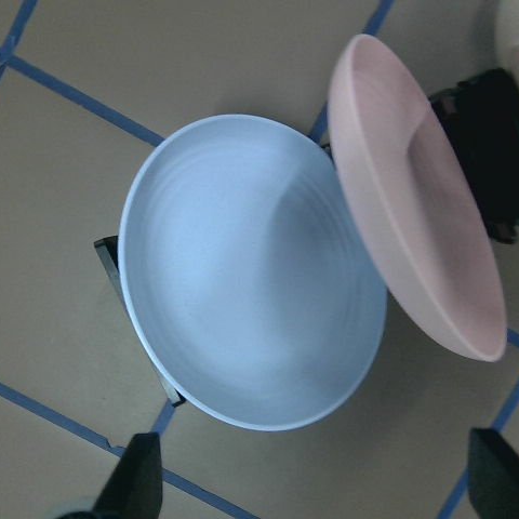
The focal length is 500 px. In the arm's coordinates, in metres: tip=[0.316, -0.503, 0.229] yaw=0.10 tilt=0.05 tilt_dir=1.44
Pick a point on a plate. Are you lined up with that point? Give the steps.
Plate: pixel (248, 281)
Going straight down, the gripper lands at: (288, 325)
Gap right in the image ≈ -0.028 m
Gap up in the image ≈ 0.031 m
Image right, in the arm's axes = (cos(yaw), sin(yaw)) = (cos(0.10), sin(0.10)) = (0.995, 0.100)
Image up, in the arm's axes = (-sin(yaw), cos(yaw)) = (-0.100, 0.995)
Move = gap right × image right + gap up × image up = -0.028 × (0.995, 0.100) + 0.031 × (-0.100, 0.995) = (-0.031, 0.028) m
Goal = tip + move = (0.316, -0.503) + (-0.031, 0.028) = (0.285, -0.475) m
Distance to move = √((-0.031)² + 0.028²) = 0.042 m
Lined up (within 0.02 m)? 0.042 ≥ 0.02, so no
